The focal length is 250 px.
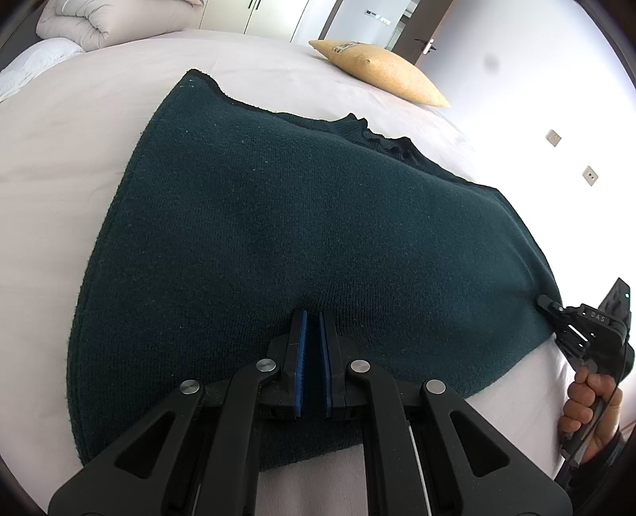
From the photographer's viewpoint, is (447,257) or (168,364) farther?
(447,257)

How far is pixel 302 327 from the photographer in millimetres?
103

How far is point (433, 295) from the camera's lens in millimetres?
147

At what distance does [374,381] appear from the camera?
0.229 ft

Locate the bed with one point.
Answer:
(70,131)

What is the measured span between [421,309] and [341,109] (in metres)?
0.31

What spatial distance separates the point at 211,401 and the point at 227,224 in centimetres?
8.2

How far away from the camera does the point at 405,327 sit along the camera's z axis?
13.4cm

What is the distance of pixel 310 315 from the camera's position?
0.384 feet

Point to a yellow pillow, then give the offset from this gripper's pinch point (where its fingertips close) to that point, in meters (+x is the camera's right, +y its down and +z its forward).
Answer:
[381, 70], offset (0.195, -0.566, 0.391)

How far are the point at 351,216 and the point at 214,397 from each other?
121 mm

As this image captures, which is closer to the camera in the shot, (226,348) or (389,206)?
(226,348)

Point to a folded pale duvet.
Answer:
(111, 20)

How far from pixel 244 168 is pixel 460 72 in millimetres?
2482

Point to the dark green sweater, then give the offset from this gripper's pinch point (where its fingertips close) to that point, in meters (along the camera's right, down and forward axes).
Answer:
[303,222], offset (-0.004, -0.054, 0.001)

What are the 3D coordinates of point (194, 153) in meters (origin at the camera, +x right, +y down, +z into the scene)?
(-0.070, -0.063, 0.125)

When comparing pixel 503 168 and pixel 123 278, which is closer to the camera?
pixel 123 278

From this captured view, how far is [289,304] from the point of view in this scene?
0.11 metres

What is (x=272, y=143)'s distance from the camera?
14.8 cm

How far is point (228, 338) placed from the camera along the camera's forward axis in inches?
3.81

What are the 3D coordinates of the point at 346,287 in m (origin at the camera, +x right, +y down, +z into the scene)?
(0.019, 0.016, 0.129)
